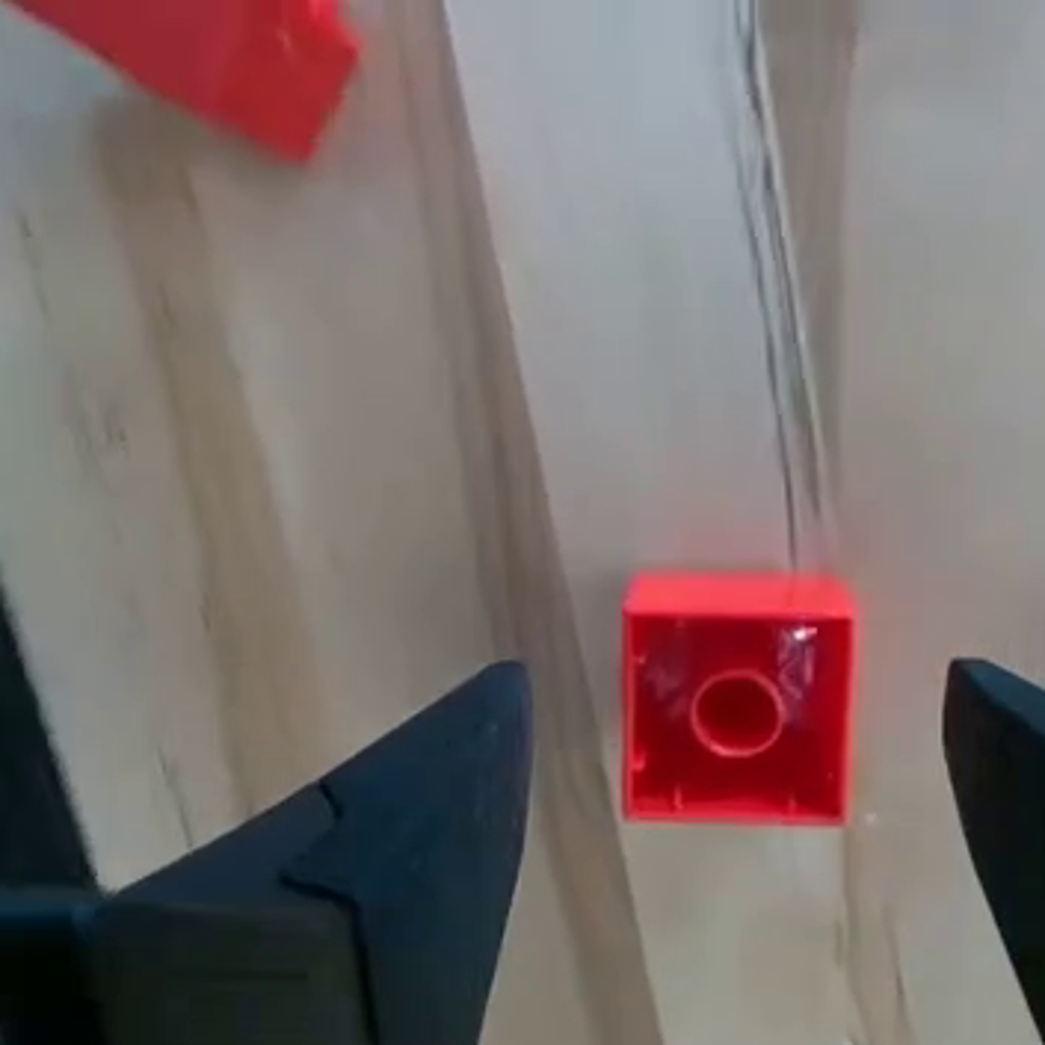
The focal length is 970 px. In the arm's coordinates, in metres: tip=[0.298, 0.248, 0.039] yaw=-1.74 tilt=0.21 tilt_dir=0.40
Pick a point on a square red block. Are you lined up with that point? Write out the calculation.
Square red block: at (732, 703)
Spot straight below the gripper: (754, 639)
Gap right in the image ≈ -0.003 m
Gap up in the image ≈ -0.010 m
Image right, in the arm's axes = (cos(yaw), sin(yaw)) = (cos(-1.74), sin(-1.74)) = (-0.168, -0.986)
Image up, in the arm's axes = (-sin(yaw), cos(yaw)) = (0.986, -0.168)
Move = gap right × image right + gap up × image up = -0.003 × (-0.168, -0.986) + (-0.010) × (0.986, -0.168) = (-0.009, 0.005) m
Target = tip + move = (0.298, 0.248) + (-0.009, 0.005) = (0.289, 0.253) m
Distance to move = √((-0.009)² + 0.005²) = 0.010 m
Lined up (within 0.02 m)? 0.010 < 0.02, so yes
